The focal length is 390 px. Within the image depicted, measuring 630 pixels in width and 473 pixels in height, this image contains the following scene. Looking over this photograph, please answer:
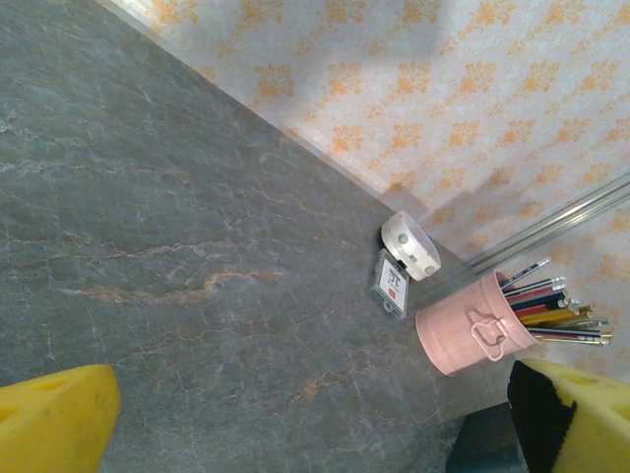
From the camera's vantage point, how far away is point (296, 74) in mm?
497

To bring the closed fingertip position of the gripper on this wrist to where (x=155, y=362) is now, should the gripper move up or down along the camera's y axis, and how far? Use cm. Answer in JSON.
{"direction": "down", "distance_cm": 3.8}

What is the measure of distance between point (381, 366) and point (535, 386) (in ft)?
1.067

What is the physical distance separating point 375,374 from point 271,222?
0.181 m

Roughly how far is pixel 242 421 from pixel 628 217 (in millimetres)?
812

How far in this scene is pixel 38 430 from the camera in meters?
0.070

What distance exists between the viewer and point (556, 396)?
75 mm

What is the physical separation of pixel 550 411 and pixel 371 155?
0.565 m

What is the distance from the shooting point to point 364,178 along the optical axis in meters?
0.646

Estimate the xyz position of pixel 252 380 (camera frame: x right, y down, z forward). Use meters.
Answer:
(-0.040, 0.100, 0.268)

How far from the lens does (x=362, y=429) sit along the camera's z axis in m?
0.320

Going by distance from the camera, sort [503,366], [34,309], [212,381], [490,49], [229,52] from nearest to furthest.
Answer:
1. [34,309]
2. [212,381]
3. [229,52]
4. [490,49]
5. [503,366]

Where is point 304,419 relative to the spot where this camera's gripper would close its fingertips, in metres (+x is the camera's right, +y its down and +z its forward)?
(-0.005, 0.099, 0.190)

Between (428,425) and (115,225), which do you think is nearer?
(115,225)

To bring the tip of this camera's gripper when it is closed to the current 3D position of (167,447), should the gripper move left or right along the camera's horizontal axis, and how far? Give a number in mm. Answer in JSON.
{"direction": "left", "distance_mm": 77}

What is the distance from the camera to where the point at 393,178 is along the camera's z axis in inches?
26.06

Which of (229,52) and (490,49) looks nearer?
(229,52)

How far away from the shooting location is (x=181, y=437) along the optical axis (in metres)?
0.214

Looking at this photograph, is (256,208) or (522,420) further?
(256,208)

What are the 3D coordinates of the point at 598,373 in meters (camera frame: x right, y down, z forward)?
(0.503, 0.238, 0.668)

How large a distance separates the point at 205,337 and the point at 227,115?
276 mm

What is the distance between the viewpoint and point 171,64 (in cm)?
41.5

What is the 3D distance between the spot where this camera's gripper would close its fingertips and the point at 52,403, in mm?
54

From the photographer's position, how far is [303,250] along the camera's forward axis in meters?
0.403

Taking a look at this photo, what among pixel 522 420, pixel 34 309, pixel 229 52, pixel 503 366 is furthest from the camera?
pixel 503 366

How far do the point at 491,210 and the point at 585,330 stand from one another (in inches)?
16.41

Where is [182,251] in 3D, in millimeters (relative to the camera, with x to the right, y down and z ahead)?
(-94, 11, 286)
